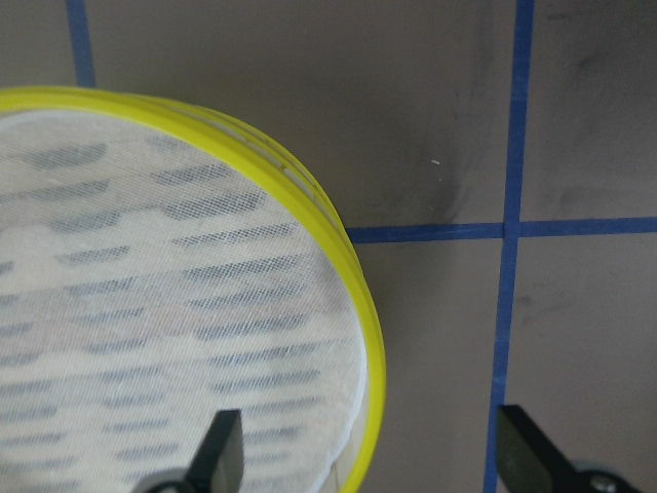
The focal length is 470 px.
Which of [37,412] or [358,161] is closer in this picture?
[37,412]

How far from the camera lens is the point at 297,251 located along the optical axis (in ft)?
0.64

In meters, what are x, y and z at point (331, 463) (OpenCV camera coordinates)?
(-0.002, 0.098, 0.211)

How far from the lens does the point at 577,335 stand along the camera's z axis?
309mm

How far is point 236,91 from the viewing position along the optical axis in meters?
0.26

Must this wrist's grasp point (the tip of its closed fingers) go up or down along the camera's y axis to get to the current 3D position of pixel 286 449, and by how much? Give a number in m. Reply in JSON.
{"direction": "down", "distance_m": 0.035}

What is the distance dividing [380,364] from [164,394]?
105mm

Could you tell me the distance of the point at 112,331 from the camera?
204 mm

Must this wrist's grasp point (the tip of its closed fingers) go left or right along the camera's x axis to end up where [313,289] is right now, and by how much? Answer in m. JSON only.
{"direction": "left", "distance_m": 0.020}

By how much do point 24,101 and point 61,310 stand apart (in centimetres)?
9.4

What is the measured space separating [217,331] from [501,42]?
0.21 m

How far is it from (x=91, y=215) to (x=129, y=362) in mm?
67

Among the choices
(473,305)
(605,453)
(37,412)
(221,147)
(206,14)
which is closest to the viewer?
(221,147)

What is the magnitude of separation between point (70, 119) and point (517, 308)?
26.4 cm

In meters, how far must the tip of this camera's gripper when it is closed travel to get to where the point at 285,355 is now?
0.06

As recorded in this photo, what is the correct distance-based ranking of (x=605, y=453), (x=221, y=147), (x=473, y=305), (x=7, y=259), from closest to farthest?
(x=221, y=147) → (x=7, y=259) → (x=473, y=305) → (x=605, y=453)

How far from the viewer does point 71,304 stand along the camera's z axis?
7.89 inches

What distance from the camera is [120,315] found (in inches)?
7.97

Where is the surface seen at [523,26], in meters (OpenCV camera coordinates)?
(0.103, -0.119, 0.259)

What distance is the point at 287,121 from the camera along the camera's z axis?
0.27 meters

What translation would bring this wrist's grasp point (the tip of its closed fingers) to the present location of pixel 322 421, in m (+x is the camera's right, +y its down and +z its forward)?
(-0.016, 0.021, 0.056)

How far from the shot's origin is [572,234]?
291 millimetres

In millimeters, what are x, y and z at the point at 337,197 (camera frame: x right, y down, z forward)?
(1, -27, 280)

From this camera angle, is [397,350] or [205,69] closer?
[205,69]

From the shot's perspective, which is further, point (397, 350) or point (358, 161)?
point (397, 350)

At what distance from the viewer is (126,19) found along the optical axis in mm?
251
